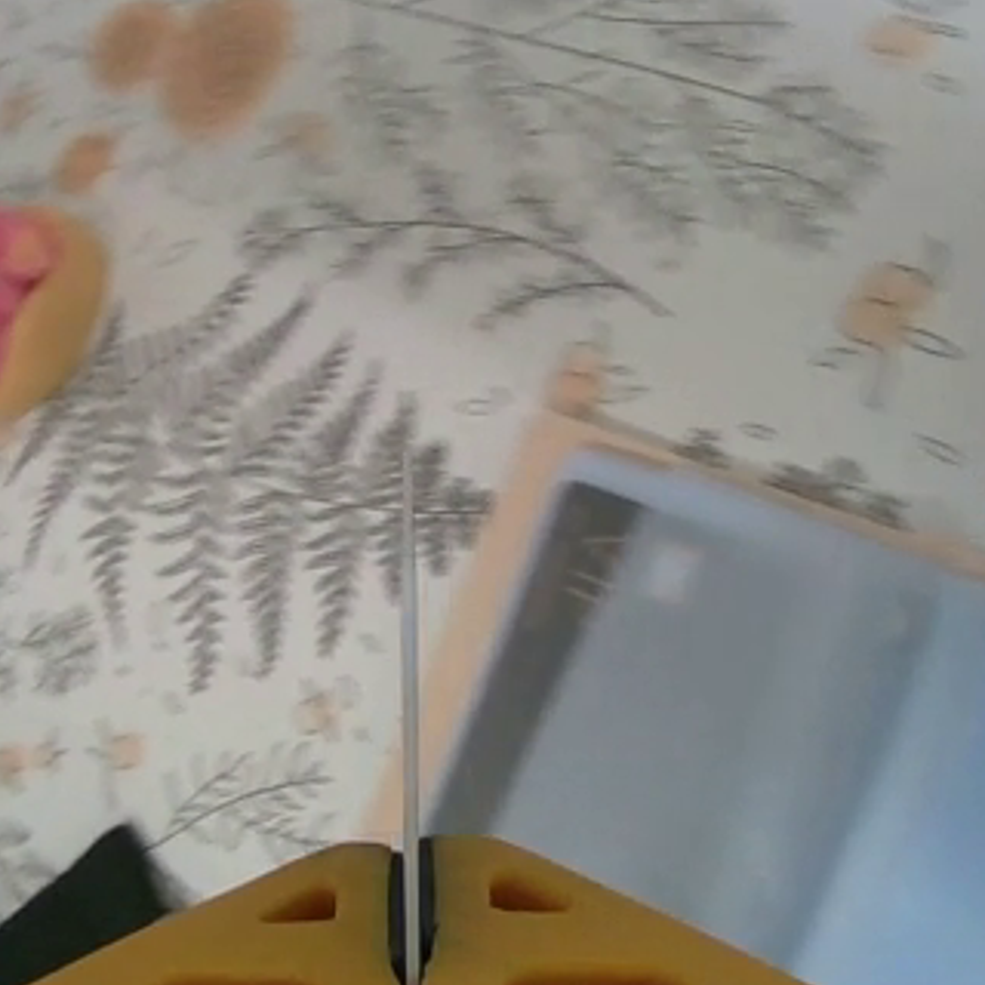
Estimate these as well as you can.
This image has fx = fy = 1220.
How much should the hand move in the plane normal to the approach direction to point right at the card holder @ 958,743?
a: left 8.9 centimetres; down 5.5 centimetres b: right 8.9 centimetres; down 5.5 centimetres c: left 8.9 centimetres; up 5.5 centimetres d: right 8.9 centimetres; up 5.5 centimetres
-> b: right 8.9 centimetres; down 5.5 centimetres
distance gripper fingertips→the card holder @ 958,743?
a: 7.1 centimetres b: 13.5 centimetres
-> b: 13.5 centimetres
